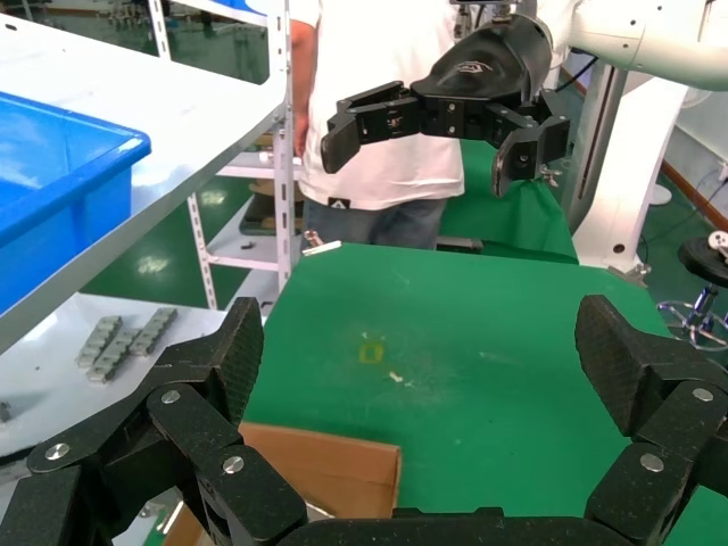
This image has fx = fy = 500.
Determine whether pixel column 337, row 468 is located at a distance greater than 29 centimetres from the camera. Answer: yes
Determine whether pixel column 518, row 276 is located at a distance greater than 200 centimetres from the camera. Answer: no
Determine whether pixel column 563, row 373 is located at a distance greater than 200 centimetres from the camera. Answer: no
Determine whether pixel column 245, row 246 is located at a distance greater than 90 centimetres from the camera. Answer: yes
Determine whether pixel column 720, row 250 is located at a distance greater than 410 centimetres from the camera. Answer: no
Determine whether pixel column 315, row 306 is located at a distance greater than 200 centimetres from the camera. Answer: no
